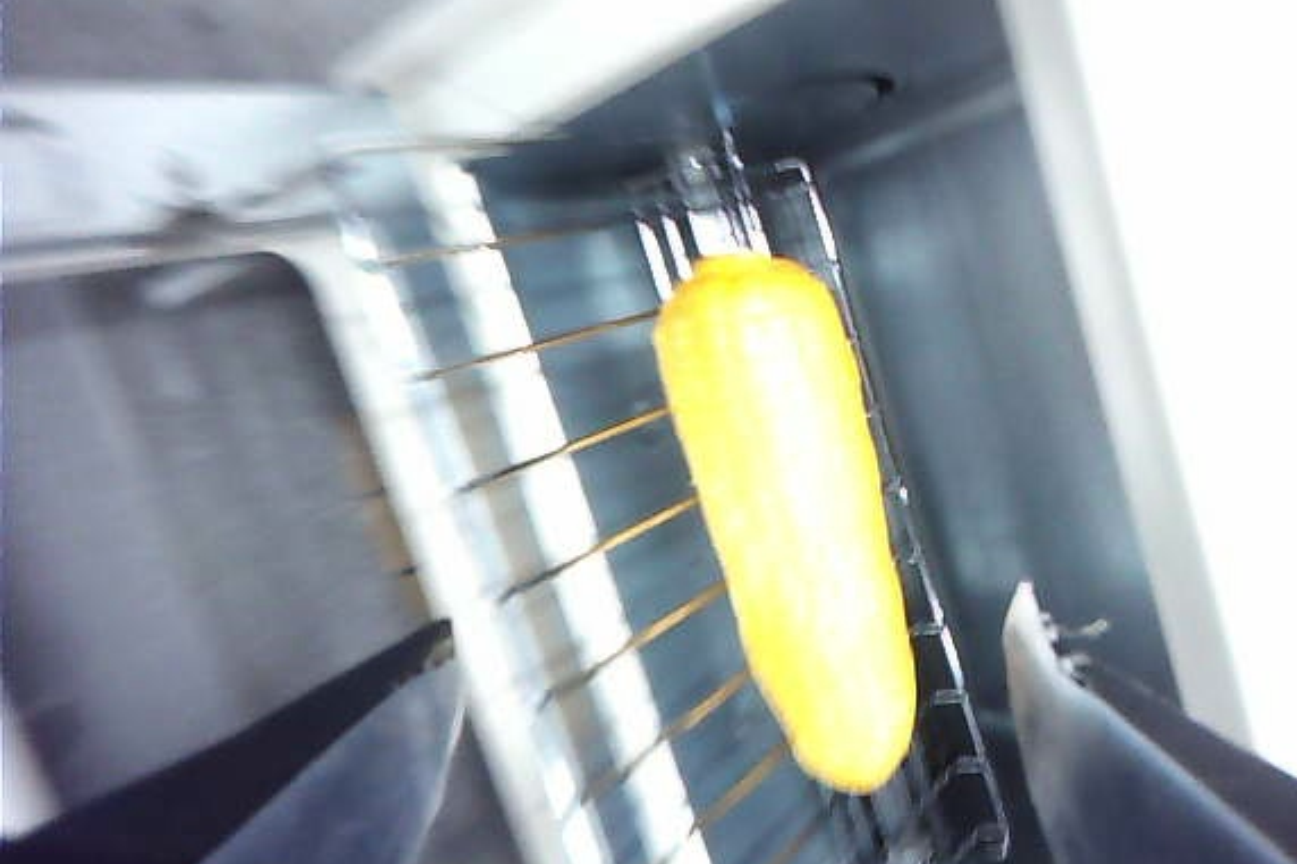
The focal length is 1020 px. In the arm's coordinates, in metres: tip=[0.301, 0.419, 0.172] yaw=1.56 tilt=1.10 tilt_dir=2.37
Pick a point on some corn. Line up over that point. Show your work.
Corn: pixel (758, 363)
Going straight down, the gripper lands at: (153, 702)
Gap right in the picture ≈ 0.054 m
Gap up in the picture ≈ 0.070 m
Picture right, in the arm's axes = (cos(yaw), sin(yaw)) = (cos(1.56), sin(1.56)) = (0.011, 1.000)
Picture up, in the arm's axes = (-sin(yaw), cos(yaw)) = (-1.000, 0.011)
Move = gap right * picture right + gap up * picture up = 0.054 * (0.011, 1.000) + 0.070 * (-1.000, 0.011) = (-0.069, 0.055) m
Target = tip + move = (0.301, 0.419) + (-0.069, 0.055) = (0.232, 0.474) m
Distance to move = sqrt((-0.069)^2 + 0.055^2) = 0.088 m
Lined up to begin with (within 0.02 m)? 0.088 >= 0.02, so no
